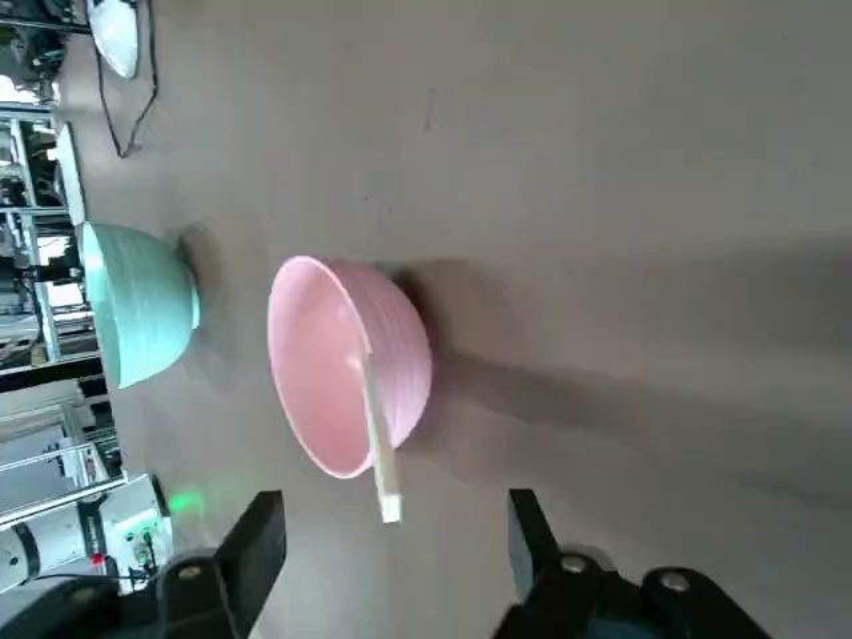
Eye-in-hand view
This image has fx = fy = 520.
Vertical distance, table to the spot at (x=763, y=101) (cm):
0.0
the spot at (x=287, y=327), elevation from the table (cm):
4.8
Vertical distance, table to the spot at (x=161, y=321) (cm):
5.4
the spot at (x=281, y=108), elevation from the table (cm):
0.0
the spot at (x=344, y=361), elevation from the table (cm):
2.0
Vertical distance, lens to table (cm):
17.6
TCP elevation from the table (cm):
9.6
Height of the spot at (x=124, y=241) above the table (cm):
7.2
